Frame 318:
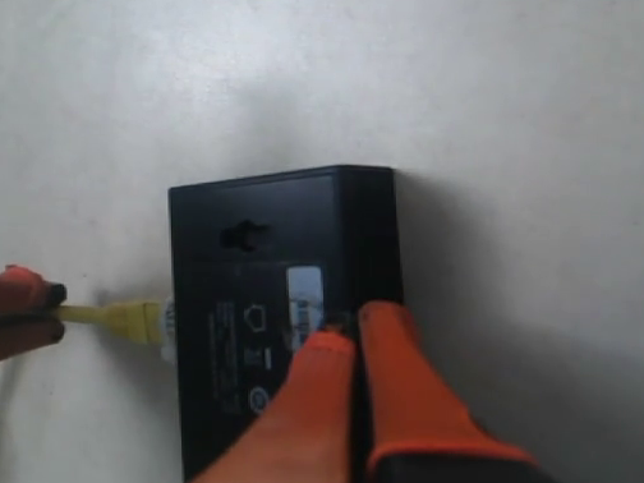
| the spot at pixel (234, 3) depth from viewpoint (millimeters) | 182 |
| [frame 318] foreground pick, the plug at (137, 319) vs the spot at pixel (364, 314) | spot at pixel (364, 314) |
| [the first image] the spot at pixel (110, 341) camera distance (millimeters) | 216 |
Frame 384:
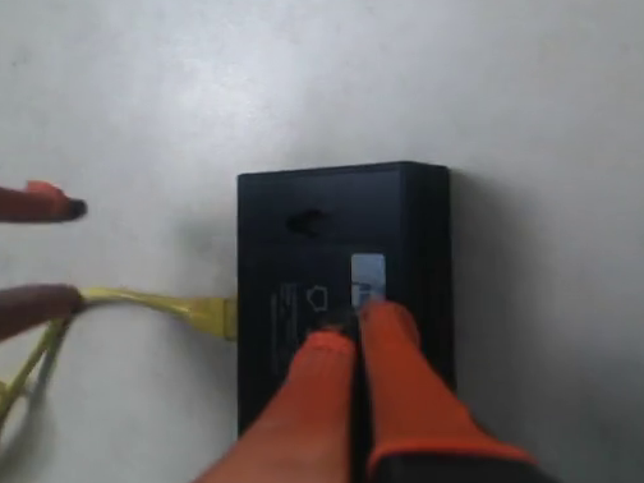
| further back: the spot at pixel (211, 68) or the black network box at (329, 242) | spot at pixel (211, 68) |
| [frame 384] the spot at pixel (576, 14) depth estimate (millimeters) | 144 |
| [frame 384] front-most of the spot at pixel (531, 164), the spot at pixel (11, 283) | spot at pixel (531, 164) |
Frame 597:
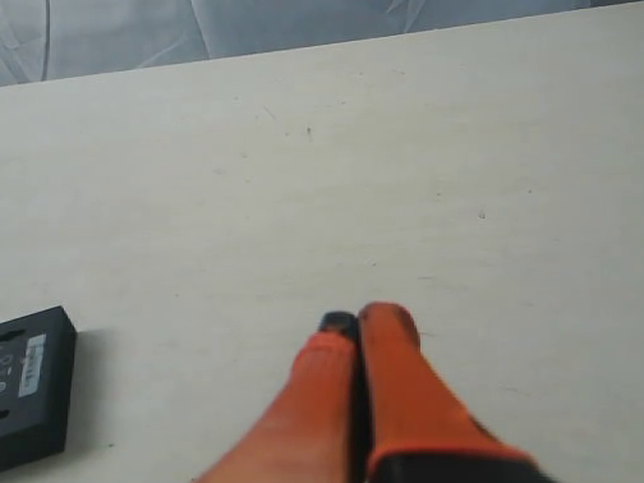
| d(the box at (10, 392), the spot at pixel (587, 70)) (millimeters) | 477 |
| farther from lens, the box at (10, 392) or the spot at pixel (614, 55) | spot at pixel (614, 55) |
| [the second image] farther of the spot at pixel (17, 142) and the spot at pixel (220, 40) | spot at pixel (17, 142) |
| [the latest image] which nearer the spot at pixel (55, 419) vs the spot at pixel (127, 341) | spot at pixel (55, 419) |
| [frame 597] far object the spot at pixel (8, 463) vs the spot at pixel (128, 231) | spot at pixel (128, 231) |
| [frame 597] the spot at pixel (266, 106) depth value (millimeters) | 569 |
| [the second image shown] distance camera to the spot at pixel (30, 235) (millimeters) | 276 |
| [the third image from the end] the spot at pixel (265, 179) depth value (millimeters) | 140 |
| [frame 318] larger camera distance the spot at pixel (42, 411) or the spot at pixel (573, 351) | spot at pixel (42, 411) |
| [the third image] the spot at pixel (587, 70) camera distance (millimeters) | 520 |
